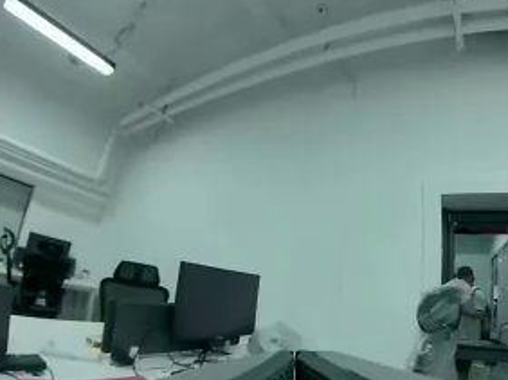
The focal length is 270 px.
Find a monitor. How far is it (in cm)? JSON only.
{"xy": [215, 301], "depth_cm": 130.2}
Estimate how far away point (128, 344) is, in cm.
98.5
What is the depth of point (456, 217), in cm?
158.9
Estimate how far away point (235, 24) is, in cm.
221.7
